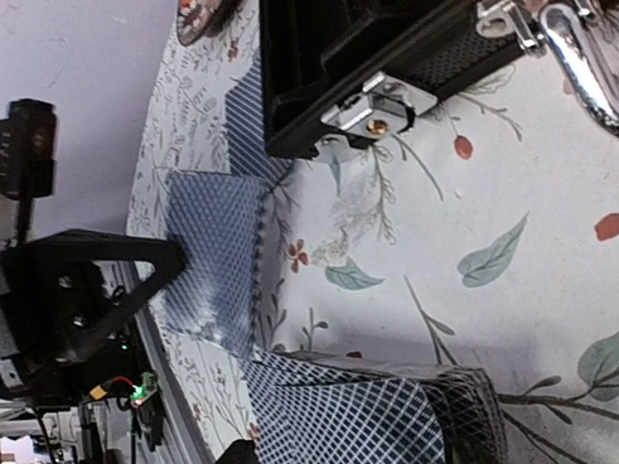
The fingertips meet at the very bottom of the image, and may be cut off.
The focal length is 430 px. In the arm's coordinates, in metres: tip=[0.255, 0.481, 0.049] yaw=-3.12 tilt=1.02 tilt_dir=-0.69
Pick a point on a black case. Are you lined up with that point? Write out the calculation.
Black case: at (361, 20)
Going straight down, the gripper lands at: (389, 447)
Offset right in the picture ≈ 0.013 m (measured in the arm's xy plane; from this camera angle, the point appears left of the landing spot)
Offset up in the picture ≈ 0.105 m
Picture right, in the arm's axes = (cos(yaw), sin(yaw)) = (cos(-3.12), sin(-3.12)) = (-1.000, -0.022)
Picture up, in the arm's axes = (-sin(yaw), cos(yaw)) = (0.022, -1.000)
Move = offset right · picture right + offset up · picture up = 0.013 · (-1.000, -0.022) + 0.105 · (0.022, -1.000) = (-0.011, -0.105) m
New position = tip + move = (0.255, 0.481) + (-0.011, -0.105) = (0.244, 0.376) m
Distance to move = √((-0.011)² + (-0.105)²) = 0.106 m
Lined up (within 0.02 m)? 0.106 ≥ 0.02, so no
